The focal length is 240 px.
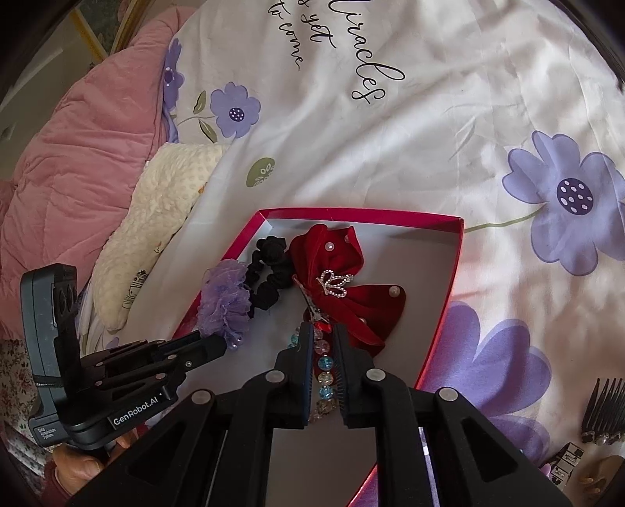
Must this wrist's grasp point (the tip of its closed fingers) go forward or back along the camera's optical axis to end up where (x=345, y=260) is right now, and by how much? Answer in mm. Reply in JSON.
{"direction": "forward", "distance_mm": 56}

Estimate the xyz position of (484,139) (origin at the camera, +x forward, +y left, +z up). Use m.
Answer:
(0.169, -0.164, 0.126)

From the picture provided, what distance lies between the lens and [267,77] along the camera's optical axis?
0.31 meters

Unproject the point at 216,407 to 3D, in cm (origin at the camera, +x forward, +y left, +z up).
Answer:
(6.6, 3.4, -4.7)

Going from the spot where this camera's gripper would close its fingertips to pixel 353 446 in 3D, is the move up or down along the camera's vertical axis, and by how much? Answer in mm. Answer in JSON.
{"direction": "down", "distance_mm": 66}

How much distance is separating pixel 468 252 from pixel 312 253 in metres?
0.12

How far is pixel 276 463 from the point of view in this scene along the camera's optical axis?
4.68 inches

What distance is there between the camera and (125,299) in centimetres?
32.2

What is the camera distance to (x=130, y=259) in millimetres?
337

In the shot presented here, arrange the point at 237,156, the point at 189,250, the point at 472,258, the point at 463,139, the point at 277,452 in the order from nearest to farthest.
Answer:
the point at 277,452 → the point at 472,258 → the point at 463,139 → the point at 189,250 → the point at 237,156

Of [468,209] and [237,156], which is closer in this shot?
[468,209]

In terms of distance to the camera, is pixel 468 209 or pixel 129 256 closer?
pixel 468 209

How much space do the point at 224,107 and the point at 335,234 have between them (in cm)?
42.1

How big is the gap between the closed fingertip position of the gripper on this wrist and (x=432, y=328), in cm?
6.8

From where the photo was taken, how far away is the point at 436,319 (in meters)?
0.13

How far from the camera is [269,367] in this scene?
0.17 m

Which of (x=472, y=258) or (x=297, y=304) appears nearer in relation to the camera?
(x=472, y=258)

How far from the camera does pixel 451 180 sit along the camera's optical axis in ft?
0.59

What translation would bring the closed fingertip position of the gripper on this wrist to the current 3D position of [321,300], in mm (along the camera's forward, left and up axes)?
(33, -2, 15)

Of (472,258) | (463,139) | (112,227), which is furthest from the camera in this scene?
(112,227)

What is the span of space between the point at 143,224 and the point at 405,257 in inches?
19.35

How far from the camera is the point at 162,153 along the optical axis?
47.1 cm

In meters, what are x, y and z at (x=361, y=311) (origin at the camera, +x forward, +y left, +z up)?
(0.152, -0.029, -0.028)

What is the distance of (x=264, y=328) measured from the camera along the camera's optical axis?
7.60 inches

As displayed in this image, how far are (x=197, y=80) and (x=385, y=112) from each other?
0.41 m

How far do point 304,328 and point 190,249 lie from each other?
0.28 m

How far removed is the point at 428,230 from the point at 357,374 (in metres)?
0.12
